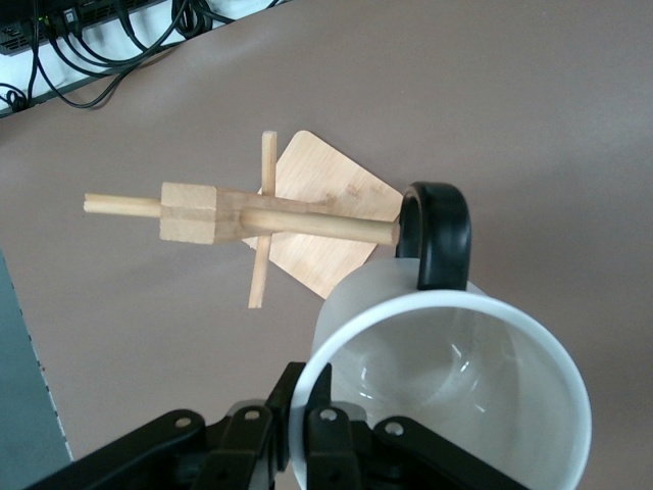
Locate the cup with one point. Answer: (449, 387)
